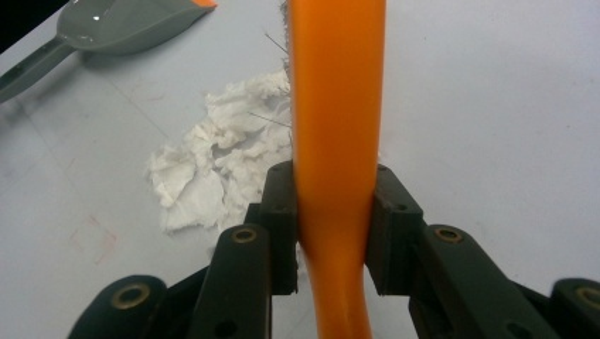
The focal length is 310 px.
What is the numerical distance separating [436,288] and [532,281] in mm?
143

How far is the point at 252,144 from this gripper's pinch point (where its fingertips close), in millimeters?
146

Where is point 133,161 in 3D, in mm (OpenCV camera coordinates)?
(-150, -7, 277)

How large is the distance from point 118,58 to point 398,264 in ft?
1.298

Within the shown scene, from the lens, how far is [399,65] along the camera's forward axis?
0.795 feet

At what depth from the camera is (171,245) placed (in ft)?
0.750

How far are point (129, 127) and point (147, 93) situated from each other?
0.041 m

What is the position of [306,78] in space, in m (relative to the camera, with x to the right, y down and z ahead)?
(0.002, -0.022, 0.075)

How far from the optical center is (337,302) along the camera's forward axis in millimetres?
91

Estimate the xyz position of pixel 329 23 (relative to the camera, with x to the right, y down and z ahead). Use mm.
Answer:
(7, -33, 70)

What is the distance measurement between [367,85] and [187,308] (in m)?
0.065

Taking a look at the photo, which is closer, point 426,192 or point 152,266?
point 426,192

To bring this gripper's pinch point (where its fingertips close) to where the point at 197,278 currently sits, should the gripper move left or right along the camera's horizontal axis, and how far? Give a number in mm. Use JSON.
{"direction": "left", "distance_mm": 32}

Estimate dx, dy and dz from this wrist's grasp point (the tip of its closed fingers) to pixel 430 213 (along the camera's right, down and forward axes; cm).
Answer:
(7.2, 2.1, 7.7)

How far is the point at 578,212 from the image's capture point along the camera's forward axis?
16.9 centimetres

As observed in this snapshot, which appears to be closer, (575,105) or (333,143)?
(333,143)

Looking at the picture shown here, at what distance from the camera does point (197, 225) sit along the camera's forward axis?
23.0 centimetres

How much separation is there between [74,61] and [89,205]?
21.9cm

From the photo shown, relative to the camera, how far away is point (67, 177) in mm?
293

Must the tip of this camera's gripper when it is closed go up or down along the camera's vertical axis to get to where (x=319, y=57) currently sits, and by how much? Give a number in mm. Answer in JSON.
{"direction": "up", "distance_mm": 33}

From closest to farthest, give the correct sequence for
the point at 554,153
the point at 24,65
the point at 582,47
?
the point at 554,153, the point at 582,47, the point at 24,65

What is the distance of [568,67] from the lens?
20.5cm

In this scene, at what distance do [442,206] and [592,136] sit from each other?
98 millimetres

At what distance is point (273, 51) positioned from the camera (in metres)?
0.289

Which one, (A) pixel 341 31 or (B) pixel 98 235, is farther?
(B) pixel 98 235

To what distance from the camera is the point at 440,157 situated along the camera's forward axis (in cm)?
20.2

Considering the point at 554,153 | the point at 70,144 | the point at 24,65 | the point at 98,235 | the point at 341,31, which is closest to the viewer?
the point at 341,31
